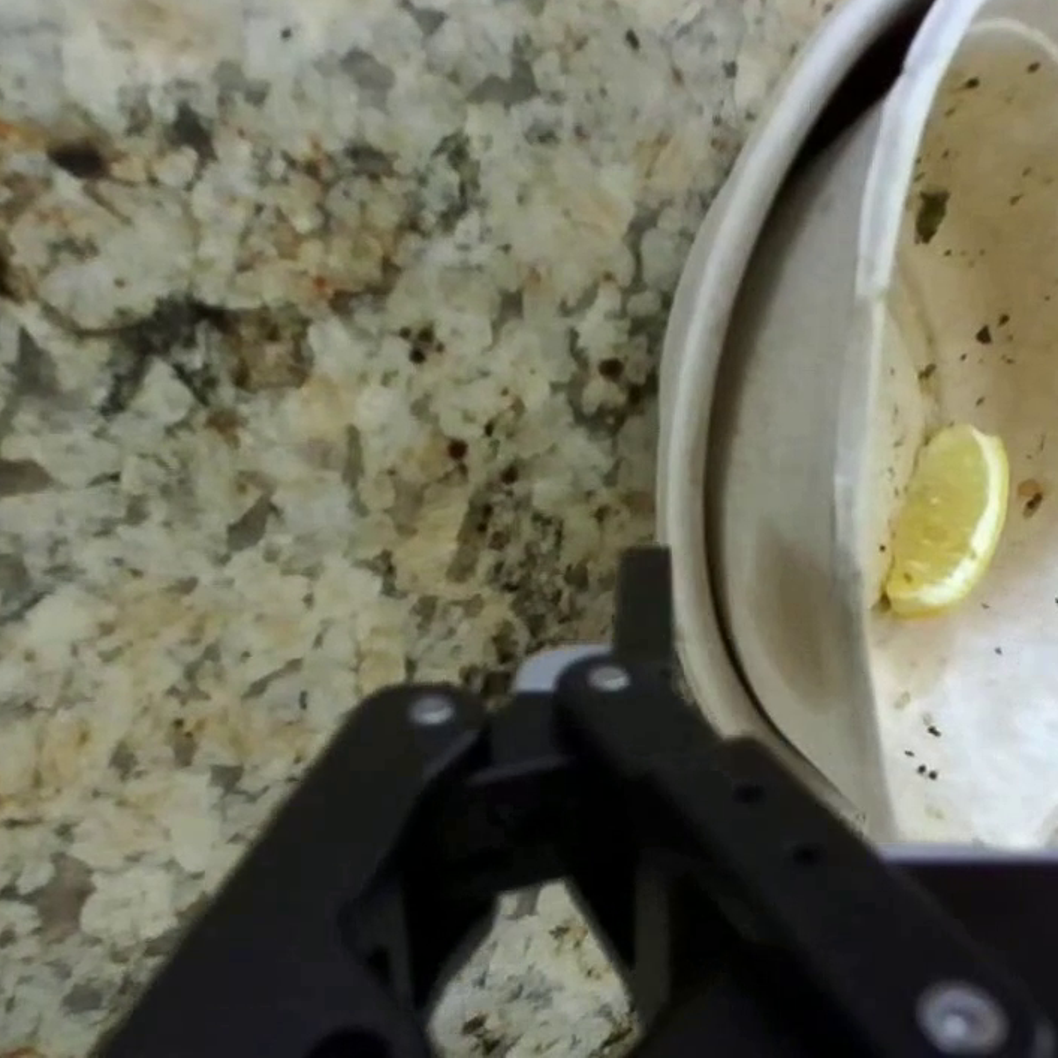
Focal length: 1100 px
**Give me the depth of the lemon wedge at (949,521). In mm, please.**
roughly 306 mm

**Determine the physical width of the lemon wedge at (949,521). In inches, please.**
roughly 1.1 in

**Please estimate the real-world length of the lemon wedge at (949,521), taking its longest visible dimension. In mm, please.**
roughly 56 mm

